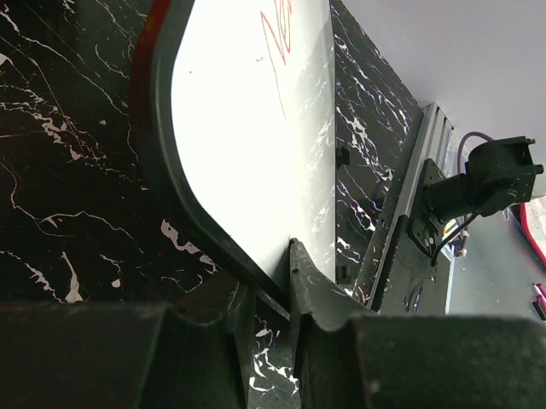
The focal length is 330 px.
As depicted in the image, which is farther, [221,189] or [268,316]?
[268,316]

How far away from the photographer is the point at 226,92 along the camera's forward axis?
3.32 inches

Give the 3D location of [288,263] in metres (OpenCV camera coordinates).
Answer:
(0.006, 0.023, 0.136)

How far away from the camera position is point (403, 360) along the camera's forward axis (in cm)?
3.2

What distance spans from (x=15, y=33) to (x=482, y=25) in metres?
0.711

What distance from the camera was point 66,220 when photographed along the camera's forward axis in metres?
0.222

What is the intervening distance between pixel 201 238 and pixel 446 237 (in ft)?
1.735

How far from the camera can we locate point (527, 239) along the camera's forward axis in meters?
0.786

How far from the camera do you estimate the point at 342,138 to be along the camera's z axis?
0.459 metres

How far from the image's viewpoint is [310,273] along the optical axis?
111mm

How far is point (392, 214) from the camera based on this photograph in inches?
18.92

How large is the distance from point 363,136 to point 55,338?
19.81 inches

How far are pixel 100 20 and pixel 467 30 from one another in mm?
636

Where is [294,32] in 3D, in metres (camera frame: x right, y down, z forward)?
(0.011, -0.091, 0.172)

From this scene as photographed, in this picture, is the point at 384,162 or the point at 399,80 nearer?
the point at 384,162

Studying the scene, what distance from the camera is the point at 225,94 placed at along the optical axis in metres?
0.084

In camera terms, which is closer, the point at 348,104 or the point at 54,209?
the point at 54,209
